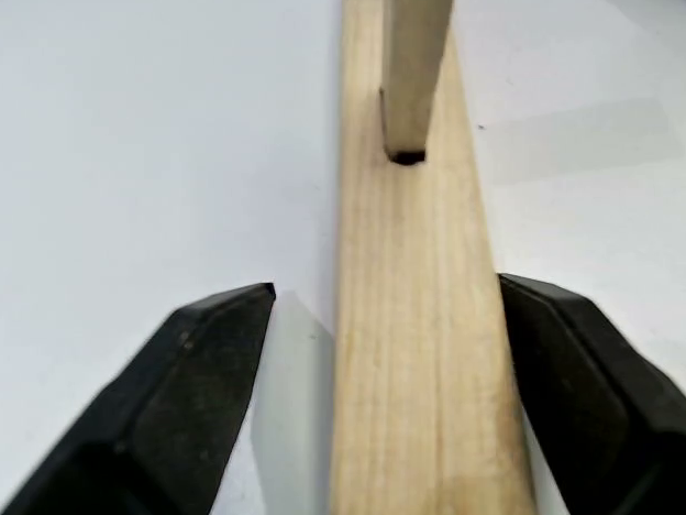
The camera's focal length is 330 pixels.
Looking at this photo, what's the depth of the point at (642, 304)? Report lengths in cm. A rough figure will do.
9 centimetres
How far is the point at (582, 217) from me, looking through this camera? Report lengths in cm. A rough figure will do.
10 centimetres
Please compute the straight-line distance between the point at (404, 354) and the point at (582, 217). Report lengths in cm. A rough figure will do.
8 centimetres
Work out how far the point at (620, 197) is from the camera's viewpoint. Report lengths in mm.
105 millimetres
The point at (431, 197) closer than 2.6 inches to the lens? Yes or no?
no
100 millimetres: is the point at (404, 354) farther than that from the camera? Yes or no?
no
